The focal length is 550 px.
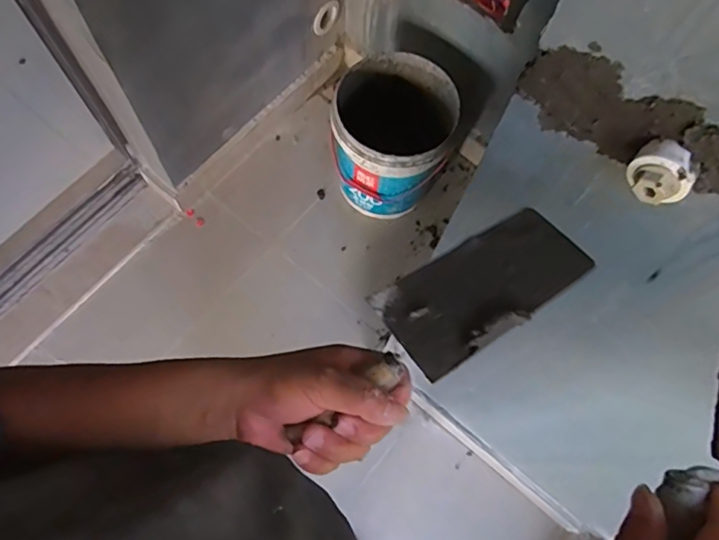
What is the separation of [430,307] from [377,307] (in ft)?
0.121

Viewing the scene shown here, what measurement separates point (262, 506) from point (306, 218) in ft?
4.221

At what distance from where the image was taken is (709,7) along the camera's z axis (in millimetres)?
267

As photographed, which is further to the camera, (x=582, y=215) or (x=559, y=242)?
(x=582, y=215)

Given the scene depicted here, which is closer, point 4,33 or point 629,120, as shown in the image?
point 629,120

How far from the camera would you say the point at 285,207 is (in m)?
1.641

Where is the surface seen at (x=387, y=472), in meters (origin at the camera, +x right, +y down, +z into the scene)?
(0.071, 0.516, 1.403)

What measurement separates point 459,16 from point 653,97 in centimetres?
112.5

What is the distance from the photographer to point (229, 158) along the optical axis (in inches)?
64.55

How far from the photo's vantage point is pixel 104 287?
1.551 meters

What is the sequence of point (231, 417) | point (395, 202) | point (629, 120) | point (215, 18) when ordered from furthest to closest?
1. point (395, 202)
2. point (215, 18)
3. point (231, 417)
4. point (629, 120)

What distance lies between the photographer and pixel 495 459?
136.8cm

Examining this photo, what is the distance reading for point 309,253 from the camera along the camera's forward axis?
163.6 cm

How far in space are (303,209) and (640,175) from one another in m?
1.344

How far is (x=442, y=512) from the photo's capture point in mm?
1365

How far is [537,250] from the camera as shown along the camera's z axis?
1.298 feet

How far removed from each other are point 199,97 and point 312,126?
452 millimetres

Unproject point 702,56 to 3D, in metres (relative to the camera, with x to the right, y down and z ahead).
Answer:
(0.178, -0.111, 0.287)

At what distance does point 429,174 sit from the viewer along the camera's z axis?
142.0 centimetres

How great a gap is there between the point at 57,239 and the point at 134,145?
1.229ft

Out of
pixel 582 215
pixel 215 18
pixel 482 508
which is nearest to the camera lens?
pixel 582 215

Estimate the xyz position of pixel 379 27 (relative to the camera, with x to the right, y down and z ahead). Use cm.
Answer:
(5.6, -69.1, 156.8)

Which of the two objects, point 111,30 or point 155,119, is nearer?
point 111,30
